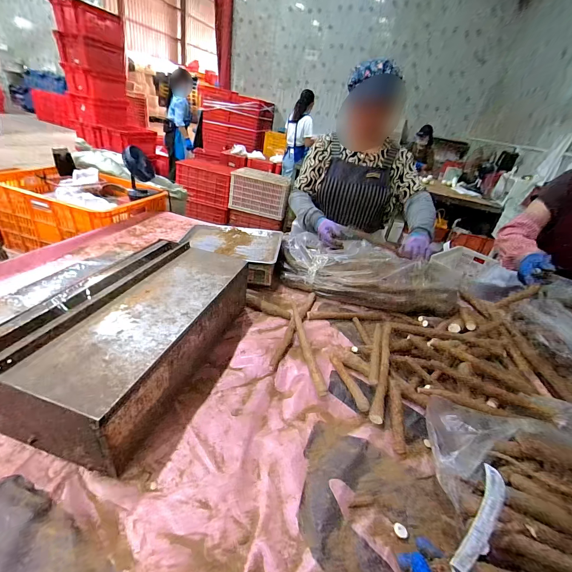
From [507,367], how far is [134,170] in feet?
4.779

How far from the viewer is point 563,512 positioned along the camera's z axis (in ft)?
1.282

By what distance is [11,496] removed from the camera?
1.347 ft

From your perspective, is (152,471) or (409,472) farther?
(409,472)

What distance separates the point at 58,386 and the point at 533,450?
71.6 cm

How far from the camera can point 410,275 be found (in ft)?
2.772

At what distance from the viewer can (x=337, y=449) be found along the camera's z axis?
0.542 m

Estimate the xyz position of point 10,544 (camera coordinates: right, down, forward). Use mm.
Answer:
(-350, 329, 370)

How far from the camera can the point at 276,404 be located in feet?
1.993

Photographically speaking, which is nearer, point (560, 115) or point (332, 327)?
point (332, 327)

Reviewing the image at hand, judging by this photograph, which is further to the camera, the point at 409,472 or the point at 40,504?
the point at 409,472

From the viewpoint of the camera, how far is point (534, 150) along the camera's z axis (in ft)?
6.293

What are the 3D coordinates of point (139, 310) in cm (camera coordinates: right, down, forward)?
(-28.0, 4.8, 55.7)

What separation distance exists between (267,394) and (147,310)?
299 mm

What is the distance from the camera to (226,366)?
66.5 cm

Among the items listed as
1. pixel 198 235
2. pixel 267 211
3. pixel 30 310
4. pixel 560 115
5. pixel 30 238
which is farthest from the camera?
pixel 267 211

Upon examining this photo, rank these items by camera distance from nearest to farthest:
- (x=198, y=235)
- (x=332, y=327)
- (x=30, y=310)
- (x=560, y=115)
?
(x=30, y=310)
(x=332, y=327)
(x=198, y=235)
(x=560, y=115)

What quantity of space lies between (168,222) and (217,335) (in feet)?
2.532

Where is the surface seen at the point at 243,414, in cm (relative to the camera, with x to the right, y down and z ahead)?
(-8.4, 25.4, 57.5)

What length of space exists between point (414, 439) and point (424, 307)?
0.396 m

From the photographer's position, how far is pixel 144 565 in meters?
0.372

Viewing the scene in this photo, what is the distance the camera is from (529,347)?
2.518ft

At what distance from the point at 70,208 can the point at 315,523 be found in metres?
1.283
